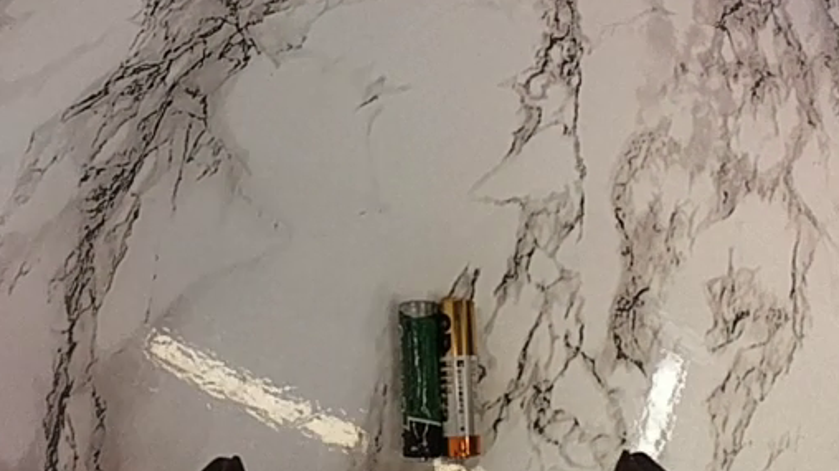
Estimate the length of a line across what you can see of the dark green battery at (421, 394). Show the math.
True span ≈ 4.2 cm
Endpoints: (419, 301), (424, 458)
Span in pixels = √((424 − 419)² + (458 − 301)²) = 157 px
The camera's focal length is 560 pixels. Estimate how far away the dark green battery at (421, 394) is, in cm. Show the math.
Depth = focal length × true span ÷ span in pixels = 560 × 4.2 ÷ 157 = 15.0 cm
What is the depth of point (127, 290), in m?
0.153
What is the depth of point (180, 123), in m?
0.176
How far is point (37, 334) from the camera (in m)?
0.145
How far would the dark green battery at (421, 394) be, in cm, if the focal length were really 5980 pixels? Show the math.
Depth = focal length × true span ÷ span in pixels = 5980 × 4.2 ÷ 157 = 160.0 cm
